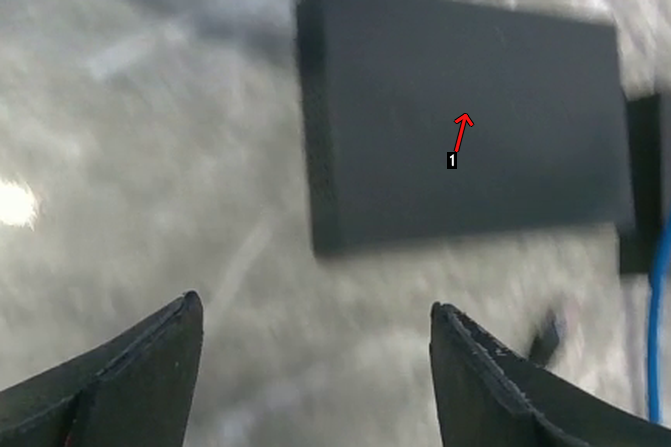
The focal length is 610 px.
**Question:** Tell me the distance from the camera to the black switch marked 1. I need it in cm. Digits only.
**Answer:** 23.9

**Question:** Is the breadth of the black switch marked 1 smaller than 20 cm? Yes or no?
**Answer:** yes

